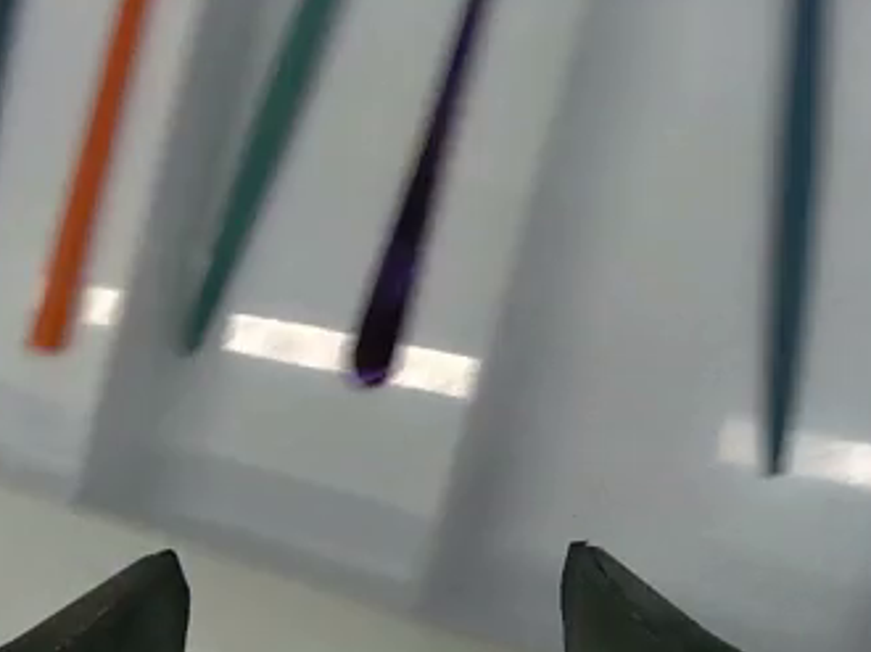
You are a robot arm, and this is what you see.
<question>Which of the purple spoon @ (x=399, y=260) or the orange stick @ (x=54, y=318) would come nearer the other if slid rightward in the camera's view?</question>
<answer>the orange stick</answer>
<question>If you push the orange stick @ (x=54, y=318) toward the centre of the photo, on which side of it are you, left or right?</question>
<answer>left</answer>
